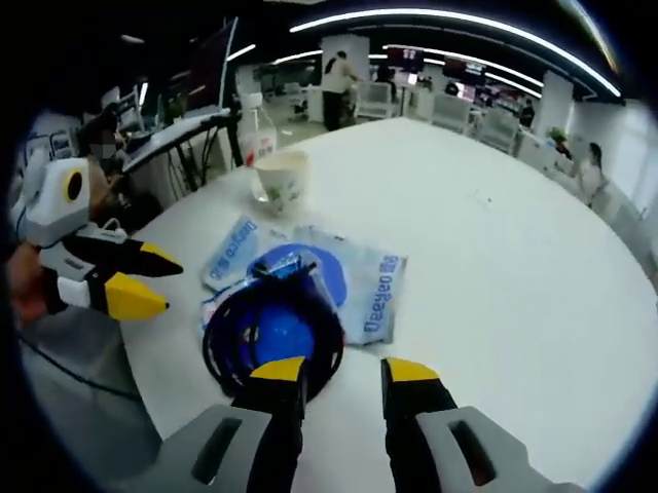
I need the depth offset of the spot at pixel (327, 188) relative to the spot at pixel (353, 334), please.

18.5 centimeters.

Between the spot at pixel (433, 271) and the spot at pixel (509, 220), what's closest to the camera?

The spot at pixel (433, 271).

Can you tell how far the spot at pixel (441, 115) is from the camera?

193.4 centimeters.

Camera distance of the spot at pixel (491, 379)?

14.5 centimeters.

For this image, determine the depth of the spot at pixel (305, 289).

17.7 centimeters.

